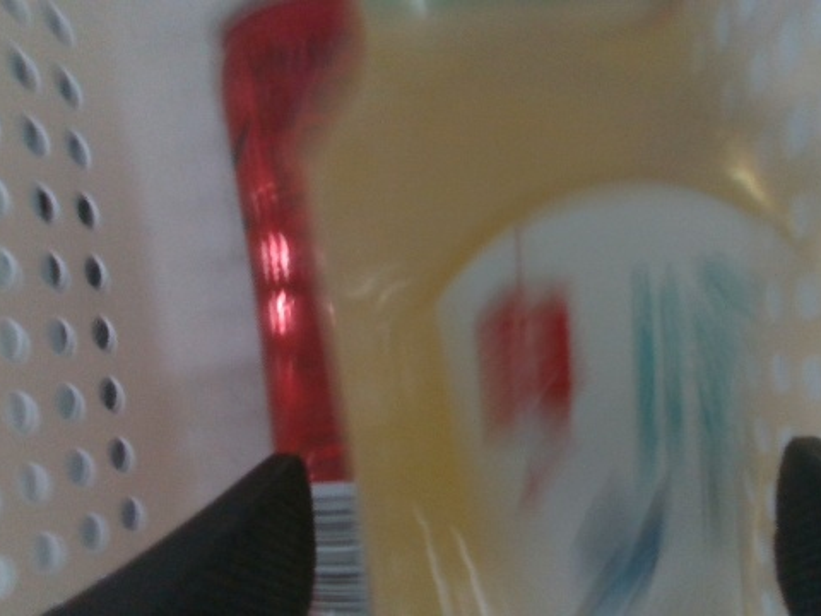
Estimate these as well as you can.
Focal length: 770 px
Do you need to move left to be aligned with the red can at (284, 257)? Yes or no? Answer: Yes
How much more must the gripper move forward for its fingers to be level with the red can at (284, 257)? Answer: 0.110 metres
